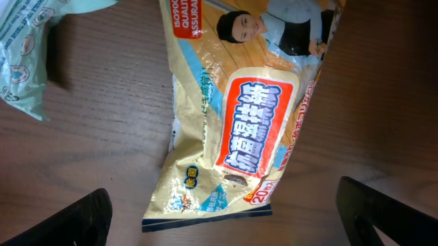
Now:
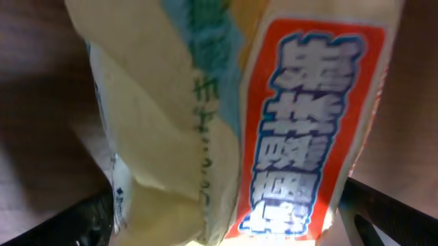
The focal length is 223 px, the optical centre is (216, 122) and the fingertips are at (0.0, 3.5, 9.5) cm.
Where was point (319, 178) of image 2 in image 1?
[263, 146]
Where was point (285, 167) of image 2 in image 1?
[247, 136]
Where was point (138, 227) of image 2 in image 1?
[180, 149]
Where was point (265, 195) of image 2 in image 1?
[238, 148]
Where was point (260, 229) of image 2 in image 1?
[234, 165]
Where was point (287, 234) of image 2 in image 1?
[247, 171]
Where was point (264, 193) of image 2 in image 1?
[237, 147]
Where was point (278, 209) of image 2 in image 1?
[244, 157]
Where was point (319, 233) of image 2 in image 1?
[263, 175]
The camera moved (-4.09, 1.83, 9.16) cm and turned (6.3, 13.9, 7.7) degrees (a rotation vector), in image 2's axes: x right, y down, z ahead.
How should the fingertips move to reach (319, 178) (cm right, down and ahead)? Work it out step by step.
Same point in image 1: (263, 146)
Lens distortion: small
Without the rotation = (263, 146) rotated by (-6.3, -13.9, -7.7) degrees = (213, 167)
Disparity in x = 213 - 319 = -106 px
Pixels from centre = 213 - 216 = -3 px
Depth = (focal length * move right - pixels from centre * move ahead) / disparity = (223 * (-4.09) - (-3) * 9.16) / (-106) = (-912.07 - (-27.48)) / (-106) = -884.59 / (-106) = 8.3 cm
Right of the camera = (x - centre x) * depth / focal length = (319 - 216) * 8.3 / 223 = 3.8 cm
Down from the camera = (y - centre y) * depth / focal length = (178 - 122) * 8.3 / 223 = 2.1 cm
From the fingertips = (right, down, depth) - fingertips = (3.8, 2.1, 8.3) - (0.0, 3.5, 9.5) = (3.8, -1.4, -1.2) cm
Would the fingertips close on that exact spot? maybe
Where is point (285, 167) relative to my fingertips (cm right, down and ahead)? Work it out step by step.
Same point in image 1: (247, 136)
Lens distortion: small
Without the rotation = (247, 136) rotated by (-6.3, -13.9, -7.7) degrees = (196, 160)
Disparity in x = 196 - 285 = -89 px
Pixels from centre = 196 - 216 = -20 px
Depth = (focal length * move right - pixels from centre * move ahead) / disparity = (223 * (-4.09) - (-20) * 9.16) / (-89) = (-912.07 - (-183.2)) / (-89) = -728.87 / (-89) = 8.2 cm
Right of the camera = (x - centre x) * depth / focal length = (285 - 216) * 8.2 / 223 = 2.5 cm
Down from the camera = (y - centre y) * depth / focal length = (167 - 122) * 8.2 / 223 = 1.7 cm
From the fingertips = (right, down, depth) - fingertips = (2.5, 1.7, 8.2) - (0.0, 3.5, 9.5) = (2.5, -1.8, -1.3) cm
Would the fingertips close on that exact spot? no
